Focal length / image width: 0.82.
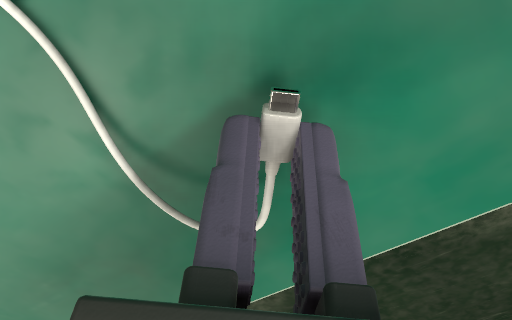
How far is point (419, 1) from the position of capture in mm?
119

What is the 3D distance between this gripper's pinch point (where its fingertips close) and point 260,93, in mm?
20

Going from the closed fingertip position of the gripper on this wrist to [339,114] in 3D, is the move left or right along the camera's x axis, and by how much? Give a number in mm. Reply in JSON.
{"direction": "right", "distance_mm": 22}

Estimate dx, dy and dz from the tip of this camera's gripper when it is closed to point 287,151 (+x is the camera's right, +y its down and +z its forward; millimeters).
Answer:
(3, 4, -4)

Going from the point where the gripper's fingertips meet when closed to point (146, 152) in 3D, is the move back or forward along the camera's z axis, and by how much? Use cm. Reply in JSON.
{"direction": "forward", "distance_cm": 2.9}

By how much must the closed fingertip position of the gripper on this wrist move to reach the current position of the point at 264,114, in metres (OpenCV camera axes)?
(-0.004, -0.006, -0.013)

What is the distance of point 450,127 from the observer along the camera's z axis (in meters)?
0.15

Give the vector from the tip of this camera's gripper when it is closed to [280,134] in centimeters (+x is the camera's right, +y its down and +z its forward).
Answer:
(0.1, -0.1, -0.9)

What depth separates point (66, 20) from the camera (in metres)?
0.12

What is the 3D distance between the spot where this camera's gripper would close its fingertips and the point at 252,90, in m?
0.02

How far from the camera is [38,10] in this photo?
0.12 meters

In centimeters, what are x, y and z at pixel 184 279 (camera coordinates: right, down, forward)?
(-1.4, 2.3, 8.1)

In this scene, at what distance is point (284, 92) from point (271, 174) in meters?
0.03

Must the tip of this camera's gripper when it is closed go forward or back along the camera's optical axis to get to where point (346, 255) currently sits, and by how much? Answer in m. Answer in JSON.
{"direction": "back", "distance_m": 0.040}

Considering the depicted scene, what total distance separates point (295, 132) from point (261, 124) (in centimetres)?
1.0

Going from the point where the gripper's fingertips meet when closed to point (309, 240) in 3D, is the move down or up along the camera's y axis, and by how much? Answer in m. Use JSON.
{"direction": "down", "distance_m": 0.024}

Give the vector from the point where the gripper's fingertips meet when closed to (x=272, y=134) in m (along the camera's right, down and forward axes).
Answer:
(-0.002, -0.001, -0.009)

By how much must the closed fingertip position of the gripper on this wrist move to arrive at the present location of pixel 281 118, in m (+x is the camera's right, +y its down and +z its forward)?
(0.001, -0.005, -0.013)

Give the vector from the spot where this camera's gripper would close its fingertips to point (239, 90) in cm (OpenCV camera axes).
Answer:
(-1.2, -1.7, 1.0)
